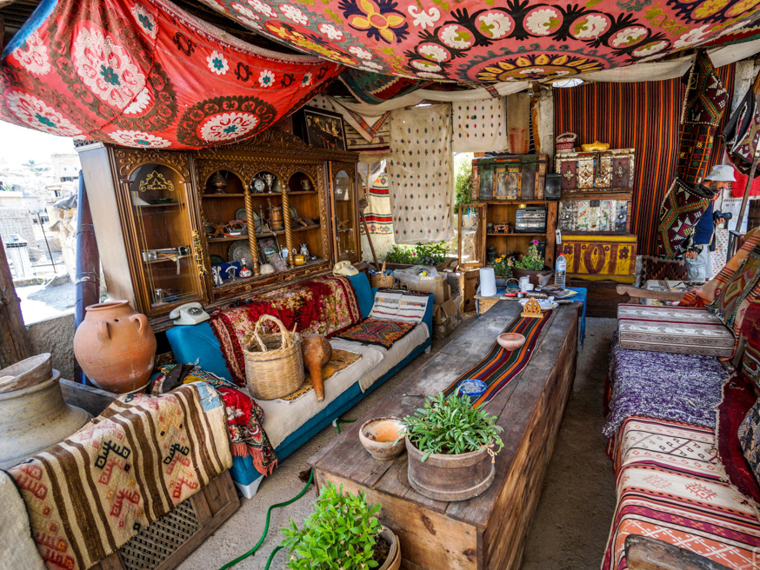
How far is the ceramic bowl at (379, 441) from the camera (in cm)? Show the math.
Edges: (358, 436), (404, 436)
True size across the line of sight ≈ 18.8 cm
Size in pixels = 404 - 358 = 46 px
Focal length ≈ 390 px
Distance from the camera = focal length * true size / size in pixels = 390 * 18.8 / 46 = 159.4 cm
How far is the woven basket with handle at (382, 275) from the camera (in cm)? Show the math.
Edges: (382, 261), (382, 288)
True size across the line of sight ≈ 31.6 cm
Size in pixels = 288 - 261 = 27 px
Distance from the camera = focal length * true size / size in pixels = 390 * 31.6 / 27 = 456.4 cm
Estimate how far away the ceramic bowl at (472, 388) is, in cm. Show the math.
Edges: (458, 387), (487, 387)
True size across the line of sight ≈ 14.9 cm
Size in pixels = 487 - 458 = 29 px
Distance from the camera = focal length * true size / size in pixels = 390 * 14.9 / 29 = 200.4 cm
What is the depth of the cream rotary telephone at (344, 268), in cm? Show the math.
Edges: (333, 268), (359, 272)
True size across the line of sight ≈ 28.0 cm
Size in pixels = sqrt((359 - 333)^2 + (272 - 268)^2) = 26 px
Distance from the camera = focal length * true size / size in pixels = 390 * 28.0 / 26 = 420.0 cm
